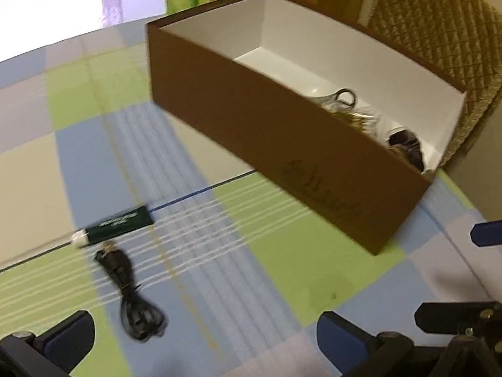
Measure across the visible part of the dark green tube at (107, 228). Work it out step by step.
Actual size ≈ 8.4 cm
Opposite edges: (72, 241), (152, 212)
Size in the image = √((152 − 72)² + (241 − 212)²) = 85 px
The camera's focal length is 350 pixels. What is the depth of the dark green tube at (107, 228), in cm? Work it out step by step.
Depth = focal length × actual size ÷ size in the image = 350 × 8.4 ÷ 85 = 34.6 cm
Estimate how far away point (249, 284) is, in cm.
30.7
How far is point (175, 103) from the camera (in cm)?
41.0
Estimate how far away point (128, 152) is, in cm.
39.3
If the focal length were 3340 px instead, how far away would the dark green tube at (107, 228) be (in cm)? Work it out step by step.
Depth = focal length × actual size ÷ size in the image = 3340 × 8.4 ÷ 85 = 330.1 cm
